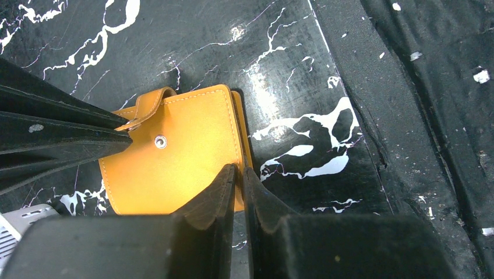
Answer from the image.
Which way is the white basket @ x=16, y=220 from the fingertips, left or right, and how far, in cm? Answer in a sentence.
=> The side-to-side move that centers the gripper on the white basket is 17.4 cm to the left.
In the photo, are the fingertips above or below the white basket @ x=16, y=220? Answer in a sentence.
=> The fingertips appear above the white basket @ x=16, y=220 in the photo.
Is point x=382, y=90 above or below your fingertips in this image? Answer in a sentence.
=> In the image, point x=382, y=90 is above the fingertips.
